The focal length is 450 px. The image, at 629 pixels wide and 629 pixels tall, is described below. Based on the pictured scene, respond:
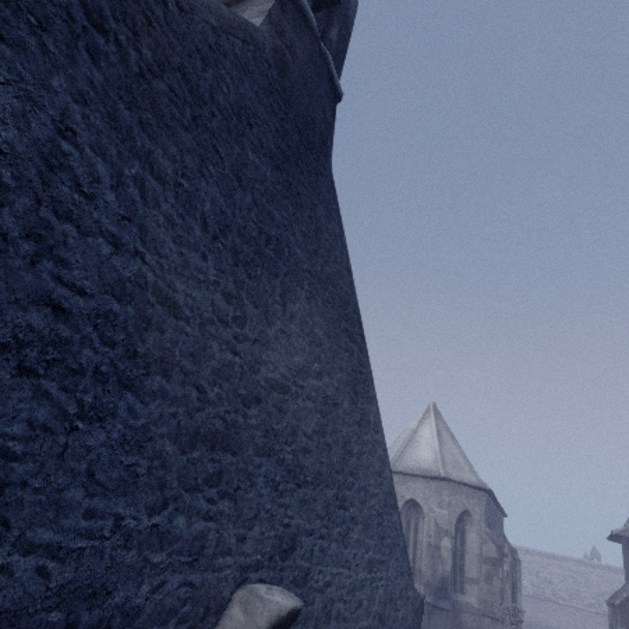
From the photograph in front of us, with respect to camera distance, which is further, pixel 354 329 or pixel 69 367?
pixel 354 329

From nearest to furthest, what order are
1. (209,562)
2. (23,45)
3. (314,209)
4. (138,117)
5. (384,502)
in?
1. (23,45)
2. (138,117)
3. (209,562)
4. (314,209)
5. (384,502)

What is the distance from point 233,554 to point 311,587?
1596 mm

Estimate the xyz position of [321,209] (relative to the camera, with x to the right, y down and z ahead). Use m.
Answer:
(0.07, -1.38, 5.75)

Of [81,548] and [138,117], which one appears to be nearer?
[81,548]

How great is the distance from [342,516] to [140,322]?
13.2 ft

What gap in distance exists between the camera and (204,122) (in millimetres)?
3648

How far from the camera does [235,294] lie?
4.10m

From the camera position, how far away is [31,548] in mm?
2362

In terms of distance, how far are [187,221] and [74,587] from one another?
252cm

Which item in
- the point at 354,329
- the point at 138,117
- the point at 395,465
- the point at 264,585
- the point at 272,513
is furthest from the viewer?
the point at 395,465

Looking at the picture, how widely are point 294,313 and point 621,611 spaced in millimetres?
27956

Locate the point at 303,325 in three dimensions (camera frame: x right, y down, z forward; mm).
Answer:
(-147, 110, 5205)

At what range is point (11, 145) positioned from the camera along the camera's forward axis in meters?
2.18

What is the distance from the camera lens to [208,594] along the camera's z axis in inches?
146

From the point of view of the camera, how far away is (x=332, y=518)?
5589 millimetres

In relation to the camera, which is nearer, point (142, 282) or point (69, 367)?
point (69, 367)

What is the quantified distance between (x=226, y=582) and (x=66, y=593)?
5.35 ft

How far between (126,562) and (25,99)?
289 centimetres

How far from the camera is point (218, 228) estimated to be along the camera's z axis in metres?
3.86

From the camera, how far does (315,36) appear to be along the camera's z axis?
5728 millimetres

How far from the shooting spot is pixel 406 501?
23.2 meters

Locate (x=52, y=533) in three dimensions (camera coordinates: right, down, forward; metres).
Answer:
(-1.46, 1.21, 2.47)
